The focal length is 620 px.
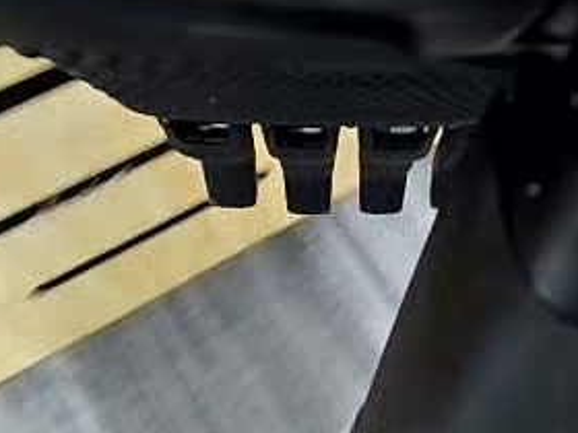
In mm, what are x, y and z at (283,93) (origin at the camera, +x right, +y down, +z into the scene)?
(0, -14, 76)

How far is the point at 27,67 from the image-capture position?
0.922 ft

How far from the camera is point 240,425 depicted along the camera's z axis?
574mm

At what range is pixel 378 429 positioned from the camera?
6.9cm

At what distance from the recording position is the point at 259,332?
611mm

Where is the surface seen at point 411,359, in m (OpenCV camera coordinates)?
(0.013, 0.015, 0.064)

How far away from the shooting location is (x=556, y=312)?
5.0 centimetres

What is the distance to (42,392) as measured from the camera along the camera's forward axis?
0.60 m

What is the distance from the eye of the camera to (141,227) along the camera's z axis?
43.9 centimetres

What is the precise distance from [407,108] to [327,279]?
1.839 ft

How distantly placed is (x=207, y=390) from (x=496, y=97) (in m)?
0.57

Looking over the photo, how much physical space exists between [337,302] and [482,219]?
572 mm

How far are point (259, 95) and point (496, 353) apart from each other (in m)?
0.04

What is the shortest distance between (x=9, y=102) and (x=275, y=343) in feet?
1.23

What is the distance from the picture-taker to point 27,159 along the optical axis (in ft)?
1.06

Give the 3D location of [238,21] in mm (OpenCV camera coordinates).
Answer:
(-4, -17, 58)

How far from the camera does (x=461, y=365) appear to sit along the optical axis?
0.188 feet

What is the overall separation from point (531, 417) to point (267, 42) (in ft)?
0.14
